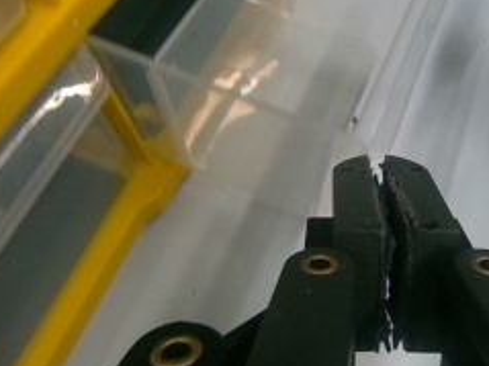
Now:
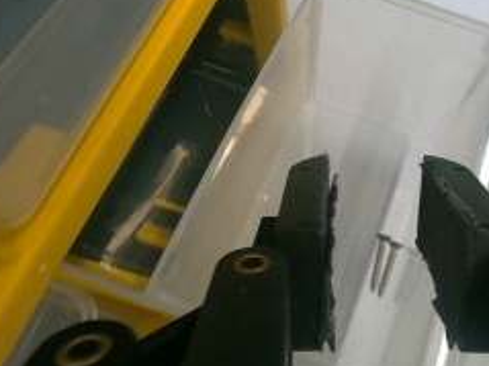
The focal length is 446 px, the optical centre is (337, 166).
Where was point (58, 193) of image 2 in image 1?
out of view
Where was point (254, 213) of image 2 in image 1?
[236, 107]
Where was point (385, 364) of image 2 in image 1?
hidden
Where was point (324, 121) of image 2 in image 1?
[302, 42]
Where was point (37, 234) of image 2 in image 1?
out of view
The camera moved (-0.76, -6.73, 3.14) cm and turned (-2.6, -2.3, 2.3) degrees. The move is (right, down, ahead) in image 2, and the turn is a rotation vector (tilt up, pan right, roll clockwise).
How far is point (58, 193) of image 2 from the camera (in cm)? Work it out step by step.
In image 1: out of view, so can't triangulate
Estimated depth ~ 10.0 cm
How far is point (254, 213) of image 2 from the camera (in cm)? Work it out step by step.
In image 1: (236, 107)
Lens distortion: small
Without the rotation = (236, 107) rotated by (2.6, 2.3, -2.3) degrees = (251, 91)
Disparity in y = 91 - 213 = -122 px
Pixels from centre = 91 - 166 = -75 px
Depth = (focal length * move down - pixels from centre * move ahead) / disparity = (446 * (-6.73) - (-75) * 3.14) / (-122) = (-3001.58 - (-235.5)) / (-122) = -2766.08 / (-122) = 22.7 cm
